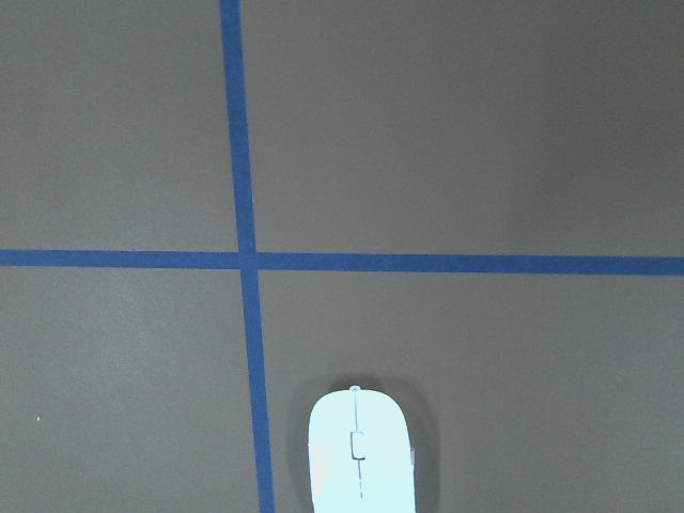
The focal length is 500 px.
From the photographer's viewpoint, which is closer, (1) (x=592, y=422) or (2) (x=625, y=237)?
(2) (x=625, y=237)

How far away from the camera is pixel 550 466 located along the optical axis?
0.968 ft

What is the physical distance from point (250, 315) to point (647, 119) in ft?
0.75

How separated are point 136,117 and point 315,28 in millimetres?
106

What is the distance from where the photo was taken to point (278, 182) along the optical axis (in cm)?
26.6

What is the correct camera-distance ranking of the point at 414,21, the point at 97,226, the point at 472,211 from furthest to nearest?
the point at 97,226
the point at 472,211
the point at 414,21

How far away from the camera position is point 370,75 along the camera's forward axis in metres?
0.25

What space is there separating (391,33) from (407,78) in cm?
2.2

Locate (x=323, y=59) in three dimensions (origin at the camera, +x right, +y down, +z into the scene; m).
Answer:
(-0.009, -0.099, 0.246)

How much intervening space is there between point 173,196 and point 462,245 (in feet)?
0.52

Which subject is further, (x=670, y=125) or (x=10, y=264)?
(x=10, y=264)

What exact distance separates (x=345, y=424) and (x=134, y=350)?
5.34 inches

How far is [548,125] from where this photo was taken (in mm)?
244

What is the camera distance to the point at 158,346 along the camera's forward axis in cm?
29.9

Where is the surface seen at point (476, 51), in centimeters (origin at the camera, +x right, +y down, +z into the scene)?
(6.4, -9.9, 23.8)

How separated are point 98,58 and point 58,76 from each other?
0.084 feet

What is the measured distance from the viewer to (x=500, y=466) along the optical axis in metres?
0.30

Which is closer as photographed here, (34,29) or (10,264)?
(34,29)

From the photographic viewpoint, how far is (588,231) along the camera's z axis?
0.843 ft

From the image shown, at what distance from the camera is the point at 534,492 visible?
300 mm

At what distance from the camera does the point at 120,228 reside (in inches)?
11.10

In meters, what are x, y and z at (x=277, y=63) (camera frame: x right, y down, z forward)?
(-0.032, -0.098, 0.249)

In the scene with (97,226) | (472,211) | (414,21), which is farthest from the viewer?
(97,226)
